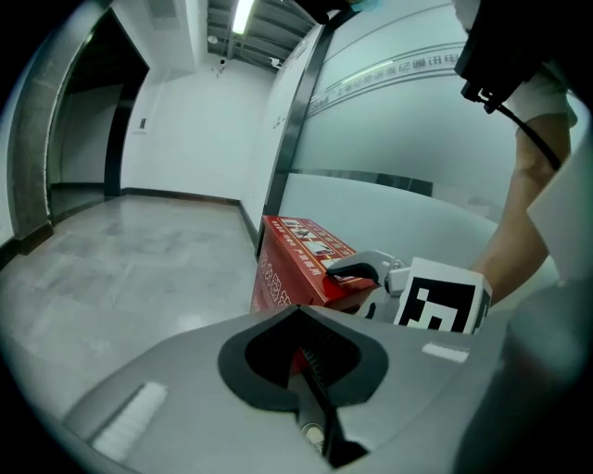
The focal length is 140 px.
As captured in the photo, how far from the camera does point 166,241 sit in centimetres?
110.4

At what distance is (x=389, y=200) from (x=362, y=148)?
0.243 m

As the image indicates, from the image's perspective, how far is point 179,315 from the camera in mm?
576

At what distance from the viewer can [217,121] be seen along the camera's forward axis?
1.923 m

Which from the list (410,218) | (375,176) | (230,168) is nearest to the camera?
(410,218)

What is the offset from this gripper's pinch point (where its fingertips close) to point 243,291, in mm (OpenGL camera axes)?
(-377, -326, -800)

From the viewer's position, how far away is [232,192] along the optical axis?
2.557 meters

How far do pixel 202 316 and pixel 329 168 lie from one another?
1024 mm

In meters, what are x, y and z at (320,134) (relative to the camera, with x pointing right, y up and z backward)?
(0.137, 0.582, -0.683)

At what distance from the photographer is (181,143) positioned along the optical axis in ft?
5.866

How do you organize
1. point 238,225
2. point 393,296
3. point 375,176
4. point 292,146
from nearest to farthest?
point 393,296 → point 375,176 → point 292,146 → point 238,225

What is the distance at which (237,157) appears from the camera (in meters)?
2.354

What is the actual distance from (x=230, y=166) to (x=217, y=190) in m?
0.526

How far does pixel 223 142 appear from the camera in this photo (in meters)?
2.131

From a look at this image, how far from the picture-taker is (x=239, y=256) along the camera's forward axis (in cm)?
124.9

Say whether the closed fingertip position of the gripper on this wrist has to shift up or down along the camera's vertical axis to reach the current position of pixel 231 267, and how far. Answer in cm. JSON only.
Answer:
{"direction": "down", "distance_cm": 19.9}

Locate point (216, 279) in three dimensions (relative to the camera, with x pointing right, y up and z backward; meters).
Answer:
(-0.594, -0.314, -0.940)

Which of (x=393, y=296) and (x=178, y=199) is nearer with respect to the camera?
(x=393, y=296)

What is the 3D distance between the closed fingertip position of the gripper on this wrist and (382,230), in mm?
392

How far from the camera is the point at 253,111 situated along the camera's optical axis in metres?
2.107

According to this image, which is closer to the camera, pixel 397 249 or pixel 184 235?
pixel 397 249

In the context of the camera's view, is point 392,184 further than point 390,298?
Yes

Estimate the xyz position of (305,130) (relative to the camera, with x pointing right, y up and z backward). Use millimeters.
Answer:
(65, 744, -829)

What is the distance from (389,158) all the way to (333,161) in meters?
0.281

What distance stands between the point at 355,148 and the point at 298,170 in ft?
1.464

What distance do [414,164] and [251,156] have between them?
8.926 feet

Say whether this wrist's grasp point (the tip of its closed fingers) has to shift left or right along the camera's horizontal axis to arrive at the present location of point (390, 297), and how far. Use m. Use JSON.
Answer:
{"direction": "right", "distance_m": 0.110}
